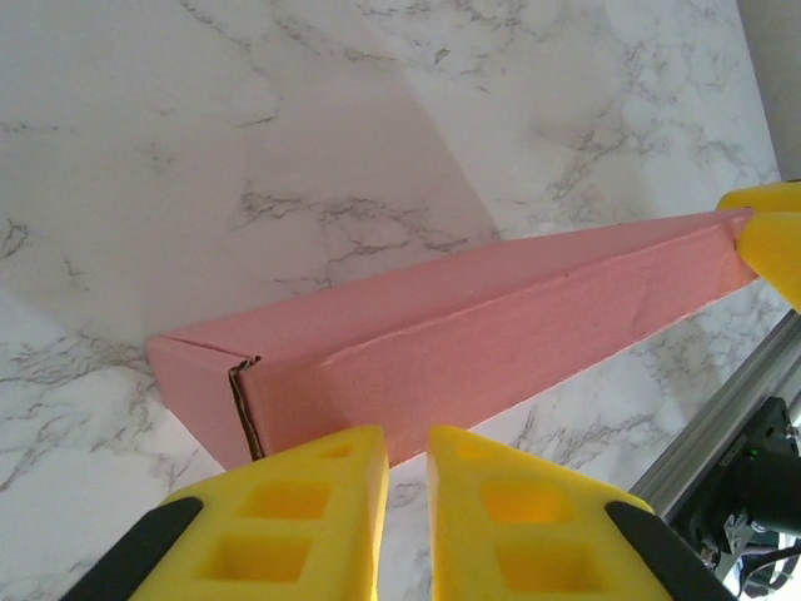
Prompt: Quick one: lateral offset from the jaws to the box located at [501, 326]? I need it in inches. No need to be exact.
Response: right 1 in

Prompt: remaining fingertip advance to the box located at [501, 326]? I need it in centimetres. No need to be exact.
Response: 3 cm

